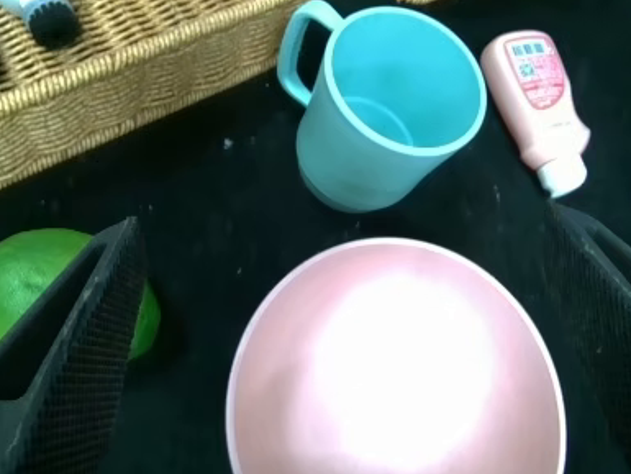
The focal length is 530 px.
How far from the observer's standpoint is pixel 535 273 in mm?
343

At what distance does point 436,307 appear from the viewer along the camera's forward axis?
0.271 metres

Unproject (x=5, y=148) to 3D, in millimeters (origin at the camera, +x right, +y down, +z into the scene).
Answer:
(-150, -43, 250)

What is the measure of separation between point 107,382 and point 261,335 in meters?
0.136

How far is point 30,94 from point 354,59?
6.25 inches

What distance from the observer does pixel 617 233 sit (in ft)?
1.215

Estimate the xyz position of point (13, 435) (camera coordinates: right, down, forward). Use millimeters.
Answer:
(-38, 25, 65)

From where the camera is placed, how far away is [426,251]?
0.248 m

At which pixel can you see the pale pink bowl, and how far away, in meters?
(399, 387), 0.285 meters

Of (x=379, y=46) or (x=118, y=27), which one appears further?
(x=118, y=27)

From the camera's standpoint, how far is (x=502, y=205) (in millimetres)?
354

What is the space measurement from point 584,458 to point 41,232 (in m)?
0.315

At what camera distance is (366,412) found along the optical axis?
0.280 metres

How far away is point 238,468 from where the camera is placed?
0.200 m

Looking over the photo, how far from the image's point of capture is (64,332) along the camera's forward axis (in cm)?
8.0

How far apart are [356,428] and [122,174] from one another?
189 millimetres

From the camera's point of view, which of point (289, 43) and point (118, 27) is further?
point (118, 27)

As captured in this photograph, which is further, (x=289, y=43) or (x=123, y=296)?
(x=289, y=43)
